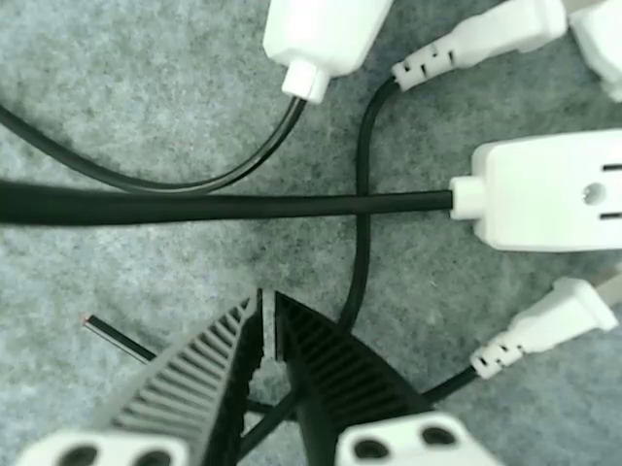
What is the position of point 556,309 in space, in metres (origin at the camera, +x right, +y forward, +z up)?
(0.068, 0.120, -0.021)

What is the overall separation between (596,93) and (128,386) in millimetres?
143

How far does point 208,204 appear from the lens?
8.1 cm

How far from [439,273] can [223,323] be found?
0.067 m

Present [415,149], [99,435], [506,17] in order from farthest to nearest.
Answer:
[415,149] → [506,17] → [99,435]

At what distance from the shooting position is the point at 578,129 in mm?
128

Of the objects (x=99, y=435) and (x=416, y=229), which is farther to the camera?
(x=416, y=229)

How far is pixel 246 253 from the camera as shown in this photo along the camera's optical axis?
129 mm

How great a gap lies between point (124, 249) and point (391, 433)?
91 mm

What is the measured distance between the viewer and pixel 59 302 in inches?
5.07

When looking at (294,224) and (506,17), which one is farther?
(294,224)

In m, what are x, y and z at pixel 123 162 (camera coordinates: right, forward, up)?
(-0.051, 0.122, 0.020)

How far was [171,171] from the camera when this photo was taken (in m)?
0.124

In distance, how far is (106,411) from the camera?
0.081 meters

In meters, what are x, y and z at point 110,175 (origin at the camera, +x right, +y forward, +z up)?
(-0.054, 0.120, 0.016)

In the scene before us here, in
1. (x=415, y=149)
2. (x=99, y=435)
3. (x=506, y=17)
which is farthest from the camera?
(x=415, y=149)

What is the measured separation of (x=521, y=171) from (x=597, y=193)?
19 mm

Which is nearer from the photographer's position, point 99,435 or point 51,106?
point 99,435

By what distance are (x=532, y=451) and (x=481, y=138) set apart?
10.6cm

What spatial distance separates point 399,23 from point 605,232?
0.076 m

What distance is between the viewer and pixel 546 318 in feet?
0.400

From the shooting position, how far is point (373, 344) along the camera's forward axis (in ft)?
0.450

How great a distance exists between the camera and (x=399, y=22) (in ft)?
0.392
